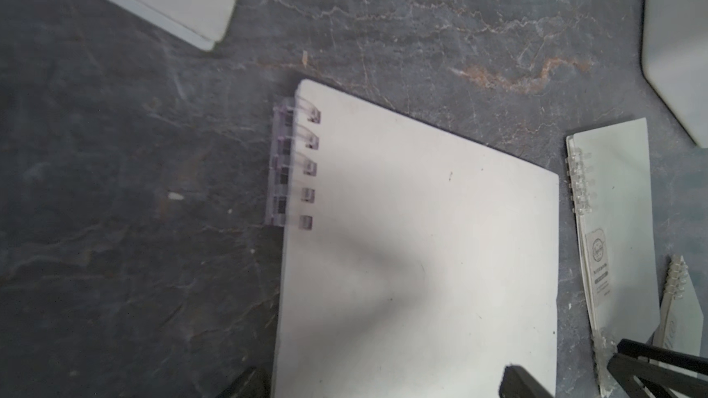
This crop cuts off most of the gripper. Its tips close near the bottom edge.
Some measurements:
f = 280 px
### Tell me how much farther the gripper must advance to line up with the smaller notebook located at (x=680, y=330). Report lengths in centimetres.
Close to 18.4 centimetres.

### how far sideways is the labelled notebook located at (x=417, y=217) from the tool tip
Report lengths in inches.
Something like 0.7 inches to the right.

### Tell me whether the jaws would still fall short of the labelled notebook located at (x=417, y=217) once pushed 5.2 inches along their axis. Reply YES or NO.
NO

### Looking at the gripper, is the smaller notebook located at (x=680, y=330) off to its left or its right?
The answer is right.

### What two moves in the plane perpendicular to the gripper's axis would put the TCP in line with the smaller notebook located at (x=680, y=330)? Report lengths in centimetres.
The gripper should go 36.6 centimetres to the right and 16.5 centimetres down.

